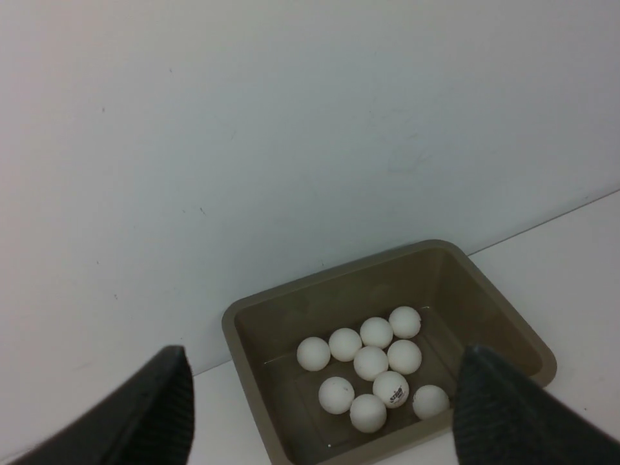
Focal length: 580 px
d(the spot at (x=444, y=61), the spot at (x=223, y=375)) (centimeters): 43
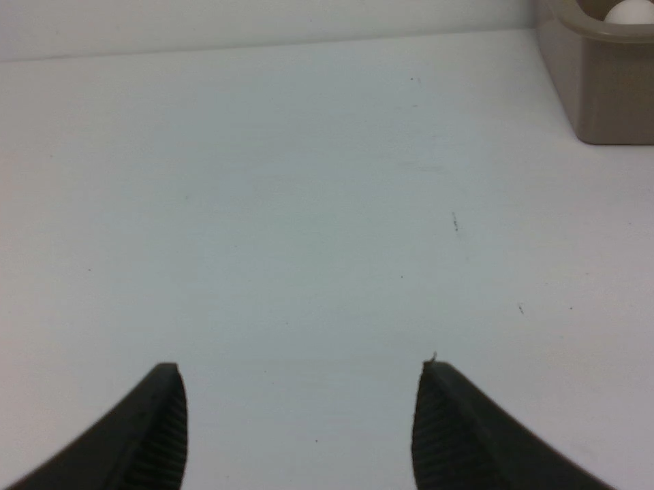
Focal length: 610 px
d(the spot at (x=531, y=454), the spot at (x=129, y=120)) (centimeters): 44
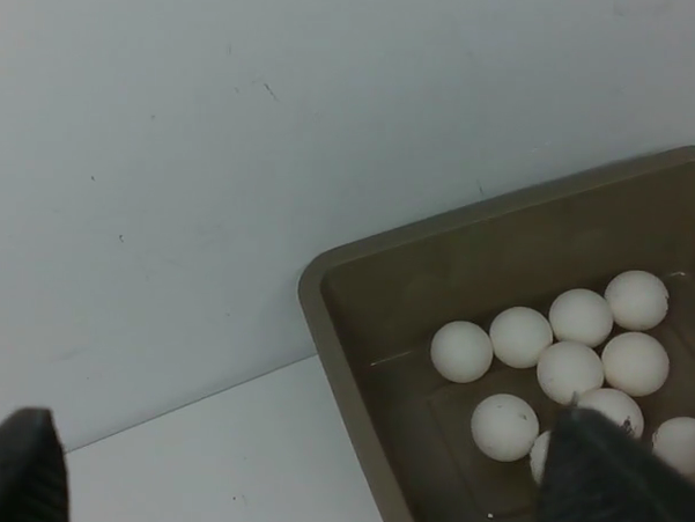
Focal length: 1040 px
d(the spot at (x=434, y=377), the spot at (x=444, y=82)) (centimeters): 21
